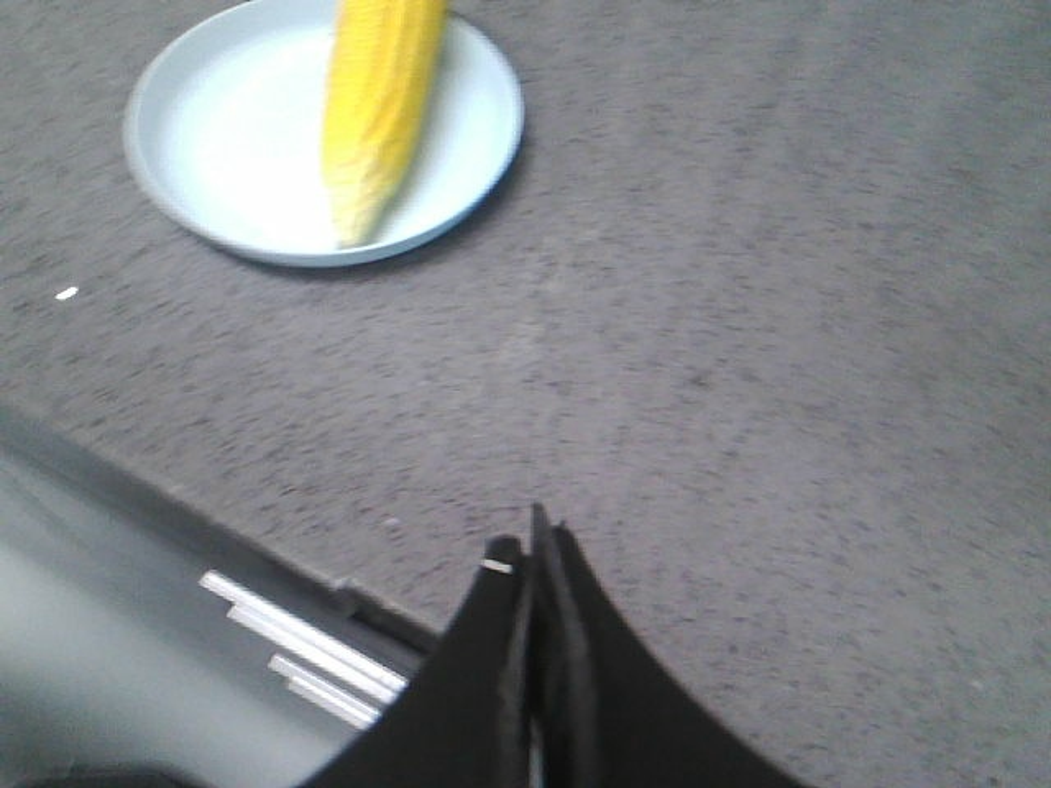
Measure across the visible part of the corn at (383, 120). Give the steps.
True size ≈ 4.3 cm
Edge pixels: (326, 111), (420, 127)
Size in the image = √((420 − 326)² + (127 − 111)²) = 95 px
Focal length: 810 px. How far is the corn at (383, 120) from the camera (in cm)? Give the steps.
Depth = focal length × true size ÷ size in the image = 810 × 4.3 ÷ 95 = 36.7 cm
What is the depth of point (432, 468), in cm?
32.2
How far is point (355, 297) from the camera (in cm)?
36.3
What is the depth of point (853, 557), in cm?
31.6
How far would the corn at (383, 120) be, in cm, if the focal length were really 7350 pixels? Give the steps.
Depth = focal length × true size ÷ size in the image = 7350 × 4.3 ÷ 95 = 332.7 cm
